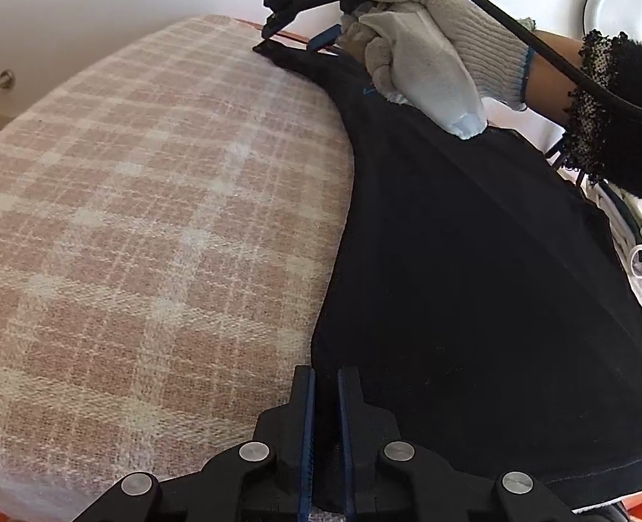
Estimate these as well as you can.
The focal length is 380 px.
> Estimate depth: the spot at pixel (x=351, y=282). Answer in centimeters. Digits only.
16.4
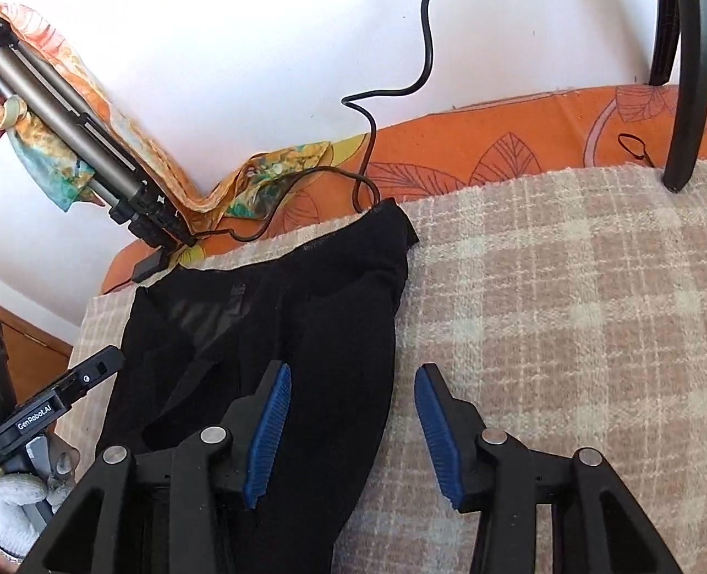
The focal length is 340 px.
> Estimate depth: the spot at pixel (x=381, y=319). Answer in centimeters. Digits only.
14.3
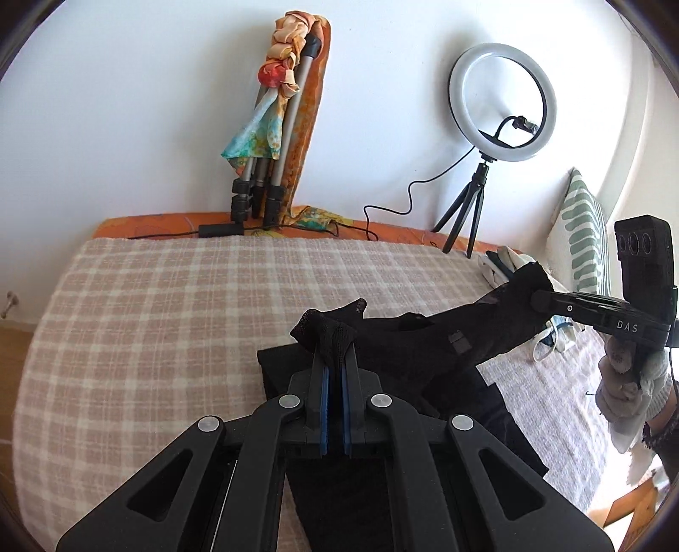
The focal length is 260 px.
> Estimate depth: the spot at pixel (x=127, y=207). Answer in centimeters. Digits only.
32.9
